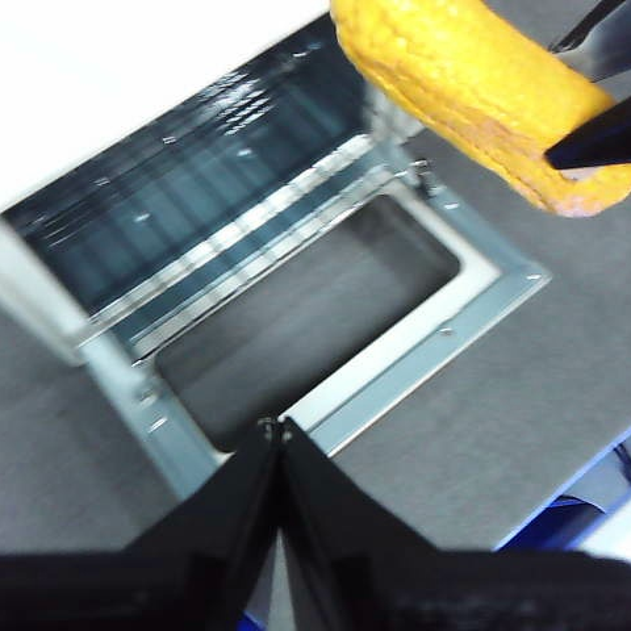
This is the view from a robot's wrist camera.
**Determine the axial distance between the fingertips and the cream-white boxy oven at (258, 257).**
0.337 metres

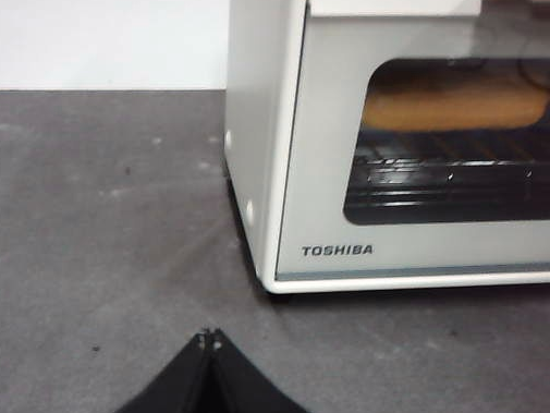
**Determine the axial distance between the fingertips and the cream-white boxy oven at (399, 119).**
0.138 metres

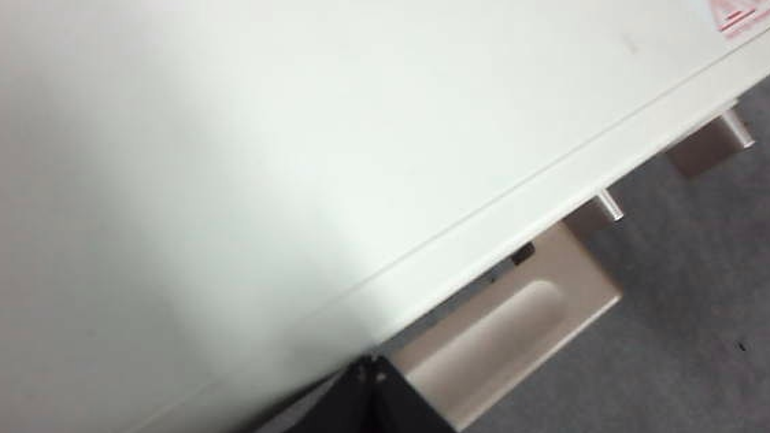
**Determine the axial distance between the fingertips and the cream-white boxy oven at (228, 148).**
0.031 metres

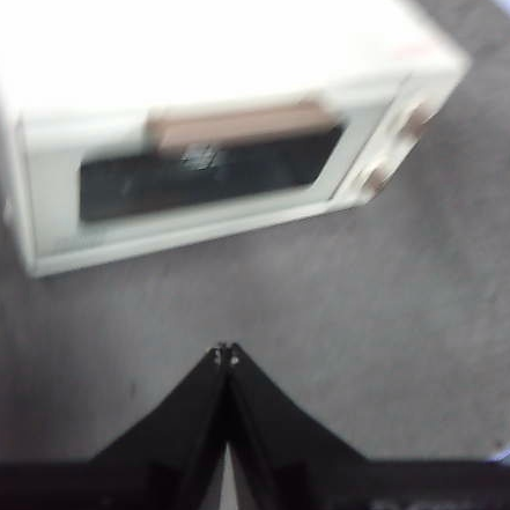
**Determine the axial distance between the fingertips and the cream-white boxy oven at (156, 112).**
0.224 metres

